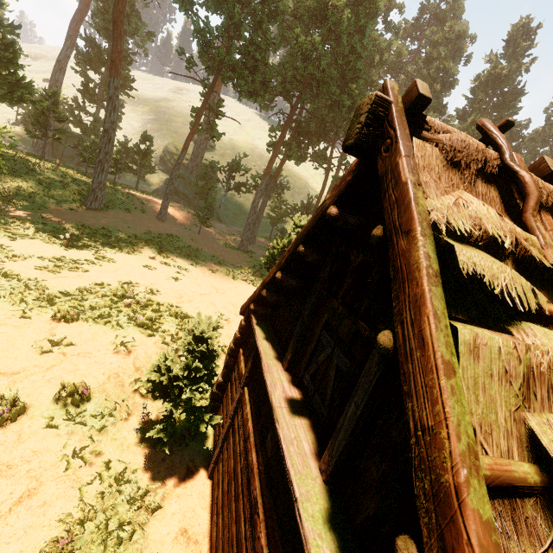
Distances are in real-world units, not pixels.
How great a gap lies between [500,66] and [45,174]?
4915 cm

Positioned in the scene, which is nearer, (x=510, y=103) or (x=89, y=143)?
(x=89, y=143)

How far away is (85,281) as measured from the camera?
11.6 meters

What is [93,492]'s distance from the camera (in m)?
5.30

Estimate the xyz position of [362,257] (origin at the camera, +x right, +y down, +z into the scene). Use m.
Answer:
(1.17, -0.25, 3.76)

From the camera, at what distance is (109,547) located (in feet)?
15.5

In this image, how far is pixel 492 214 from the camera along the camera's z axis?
8.09ft

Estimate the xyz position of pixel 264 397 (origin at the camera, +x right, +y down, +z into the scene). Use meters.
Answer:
(-0.21, 2.12, 4.87)

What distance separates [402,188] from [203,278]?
17.2m

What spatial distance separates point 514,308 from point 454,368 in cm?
102

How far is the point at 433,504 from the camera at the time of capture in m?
1.44

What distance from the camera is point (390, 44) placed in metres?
33.0

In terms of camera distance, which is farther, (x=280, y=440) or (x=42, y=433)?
(x=42, y=433)

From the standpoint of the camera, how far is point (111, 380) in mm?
7367

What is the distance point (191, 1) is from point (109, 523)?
29795mm

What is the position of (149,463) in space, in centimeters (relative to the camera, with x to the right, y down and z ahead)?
(-292, 431, 638)

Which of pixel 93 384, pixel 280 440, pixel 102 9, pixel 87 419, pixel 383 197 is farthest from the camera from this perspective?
pixel 102 9

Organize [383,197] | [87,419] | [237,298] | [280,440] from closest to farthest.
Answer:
1. [383,197]
2. [280,440]
3. [87,419]
4. [237,298]

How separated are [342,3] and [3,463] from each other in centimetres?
2800

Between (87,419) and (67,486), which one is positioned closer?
(67,486)

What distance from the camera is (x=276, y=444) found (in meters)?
3.91

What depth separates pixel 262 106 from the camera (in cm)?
2700

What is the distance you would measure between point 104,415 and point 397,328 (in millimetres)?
7415
